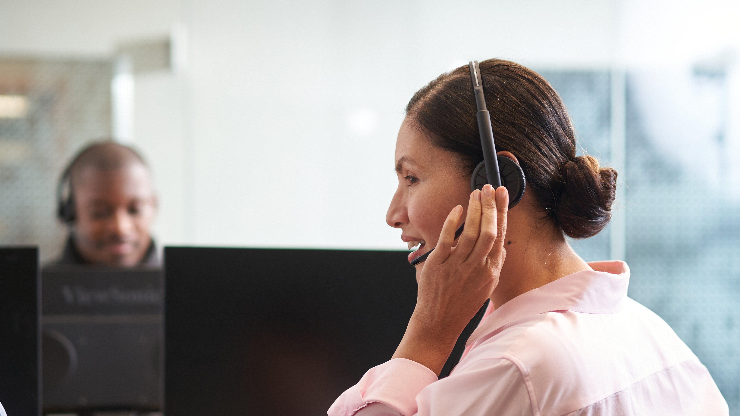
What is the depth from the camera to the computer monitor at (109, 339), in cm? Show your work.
Edges: (102, 267), (102, 409)
Real size across the line of sight ~ 17.3 cm
Apparent size = 409 - 267 = 142 px
Focal length ~ 1630 px
Depth = focal length * real size / apparent size = 1630 * 17.3 / 142 = 198.6 cm
